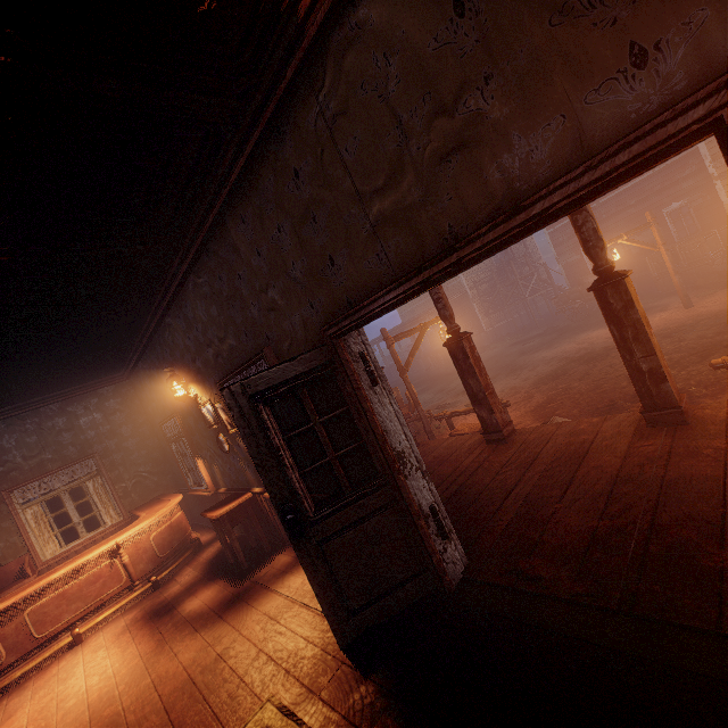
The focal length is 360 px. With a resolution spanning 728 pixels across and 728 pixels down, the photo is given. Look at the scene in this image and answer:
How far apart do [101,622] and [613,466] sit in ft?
22.6

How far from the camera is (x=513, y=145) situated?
1.66 meters

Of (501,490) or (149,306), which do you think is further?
(149,306)

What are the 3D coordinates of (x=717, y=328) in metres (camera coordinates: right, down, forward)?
(8.63, -0.88, 8.90)

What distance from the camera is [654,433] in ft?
12.3

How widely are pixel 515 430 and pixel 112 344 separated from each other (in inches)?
268

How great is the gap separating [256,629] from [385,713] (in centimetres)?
185

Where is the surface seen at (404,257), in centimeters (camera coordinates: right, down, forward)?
(25, -66, 226)

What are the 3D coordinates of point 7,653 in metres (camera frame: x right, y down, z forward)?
(-4.51, 3.66, 4.60)

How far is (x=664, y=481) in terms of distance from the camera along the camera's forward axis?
9.89 feet

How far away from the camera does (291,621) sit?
3.40 meters

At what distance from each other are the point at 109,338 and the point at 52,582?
11.7ft

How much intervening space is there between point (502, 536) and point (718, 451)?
6.39 ft

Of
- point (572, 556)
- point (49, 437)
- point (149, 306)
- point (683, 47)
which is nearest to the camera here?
point (683, 47)

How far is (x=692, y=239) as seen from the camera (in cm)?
1413

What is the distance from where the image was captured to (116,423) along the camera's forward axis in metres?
8.29

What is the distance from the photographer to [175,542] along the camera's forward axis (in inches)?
244

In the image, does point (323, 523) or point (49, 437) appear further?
point (49, 437)

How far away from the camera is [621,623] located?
2.06 metres

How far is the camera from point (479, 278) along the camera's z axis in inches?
1031

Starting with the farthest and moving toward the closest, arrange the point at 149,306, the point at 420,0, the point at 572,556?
the point at 149,306, the point at 572,556, the point at 420,0

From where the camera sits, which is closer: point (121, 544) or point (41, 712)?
point (41, 712)

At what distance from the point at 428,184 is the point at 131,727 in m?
4.65
